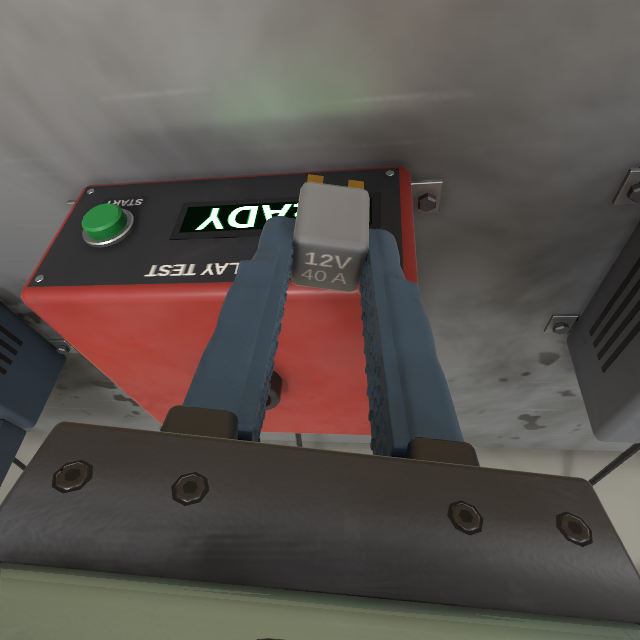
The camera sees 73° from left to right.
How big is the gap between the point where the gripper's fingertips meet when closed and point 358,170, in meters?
0.139

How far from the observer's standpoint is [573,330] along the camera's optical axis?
16.19 inches

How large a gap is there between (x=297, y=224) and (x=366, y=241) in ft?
0.079

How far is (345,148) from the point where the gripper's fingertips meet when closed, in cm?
14.2

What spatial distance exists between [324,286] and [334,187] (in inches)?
1.44

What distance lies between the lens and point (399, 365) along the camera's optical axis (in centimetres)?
9.8

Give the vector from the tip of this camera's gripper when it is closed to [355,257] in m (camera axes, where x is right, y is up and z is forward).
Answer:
(0.009, -0.008, -0.019)

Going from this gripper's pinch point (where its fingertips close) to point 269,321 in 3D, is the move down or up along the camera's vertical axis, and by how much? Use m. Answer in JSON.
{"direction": "down", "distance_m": 0.030}

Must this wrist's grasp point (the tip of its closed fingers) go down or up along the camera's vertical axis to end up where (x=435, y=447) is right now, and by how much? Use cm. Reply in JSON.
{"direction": "down", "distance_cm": 5.3}

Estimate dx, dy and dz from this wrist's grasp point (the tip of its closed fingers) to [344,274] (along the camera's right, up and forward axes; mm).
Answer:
(5, -13, -11)

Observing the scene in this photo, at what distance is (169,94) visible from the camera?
26.0cm

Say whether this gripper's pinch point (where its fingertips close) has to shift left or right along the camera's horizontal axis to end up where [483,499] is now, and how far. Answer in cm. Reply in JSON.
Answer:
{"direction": "right", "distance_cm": 2.0}

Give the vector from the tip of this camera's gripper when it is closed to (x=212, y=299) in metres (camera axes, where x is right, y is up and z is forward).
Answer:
(-0.064, -0.018, 0.078)

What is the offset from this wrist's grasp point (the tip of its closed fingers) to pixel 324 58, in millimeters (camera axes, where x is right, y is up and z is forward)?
(-1, 114, 71)

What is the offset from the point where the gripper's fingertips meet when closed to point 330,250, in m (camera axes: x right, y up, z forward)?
(0.000, -0.006, -0.021)

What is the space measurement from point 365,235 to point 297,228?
0.076ft

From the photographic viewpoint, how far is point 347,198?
0.155 metres

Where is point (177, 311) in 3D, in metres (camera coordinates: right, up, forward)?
(-0.085, 0.005, 0.255)

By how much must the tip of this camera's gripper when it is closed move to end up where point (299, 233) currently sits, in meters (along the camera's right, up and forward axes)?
(-0.010, -0.001, -0.022)

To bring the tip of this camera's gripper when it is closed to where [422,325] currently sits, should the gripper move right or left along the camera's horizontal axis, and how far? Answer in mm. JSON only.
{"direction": "right", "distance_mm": 23}
